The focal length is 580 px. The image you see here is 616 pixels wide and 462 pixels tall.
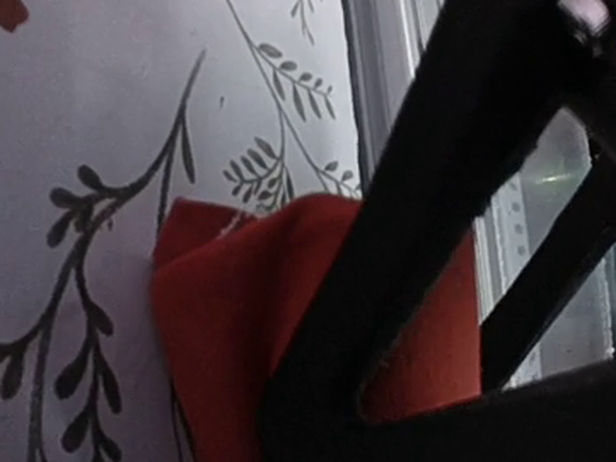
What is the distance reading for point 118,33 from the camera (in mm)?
92

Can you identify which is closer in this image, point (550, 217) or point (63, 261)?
point (63, 261)

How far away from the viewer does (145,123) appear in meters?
0.095

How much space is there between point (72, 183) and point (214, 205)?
2.9 cm

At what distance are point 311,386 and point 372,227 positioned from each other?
0.021 m

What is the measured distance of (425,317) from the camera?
0.260 feet

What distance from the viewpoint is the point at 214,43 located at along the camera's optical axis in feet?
0.367

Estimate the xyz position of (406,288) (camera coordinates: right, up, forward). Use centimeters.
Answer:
(1.1, -0.6, 6.3)

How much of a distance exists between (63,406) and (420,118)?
6.1 centimetres

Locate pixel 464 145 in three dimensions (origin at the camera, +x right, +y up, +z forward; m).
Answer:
(0.016, 0.009, 0.056)

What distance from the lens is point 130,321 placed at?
88mm

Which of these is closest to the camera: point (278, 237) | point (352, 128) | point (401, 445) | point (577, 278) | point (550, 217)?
point (401, 445)

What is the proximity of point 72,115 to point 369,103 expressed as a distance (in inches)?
4.51

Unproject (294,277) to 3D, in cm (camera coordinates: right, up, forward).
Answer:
(-0.2, -0.6, 8.0)

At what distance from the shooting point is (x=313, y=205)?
8.1 centimetres

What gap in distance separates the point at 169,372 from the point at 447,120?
62mm

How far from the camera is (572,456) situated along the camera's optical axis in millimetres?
45

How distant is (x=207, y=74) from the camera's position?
109mm

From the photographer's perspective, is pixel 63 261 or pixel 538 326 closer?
pixel 63 261

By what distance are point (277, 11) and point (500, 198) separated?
160mm

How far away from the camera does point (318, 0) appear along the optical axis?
14.7cm

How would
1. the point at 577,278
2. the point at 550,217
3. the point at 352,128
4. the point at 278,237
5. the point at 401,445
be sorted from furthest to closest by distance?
1. the point at 550,217
2. the point at 352,128
3. the point at 577,278
4. the point at 278,237
5. the point at 401,445

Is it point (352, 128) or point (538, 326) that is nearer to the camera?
point (538, 326)
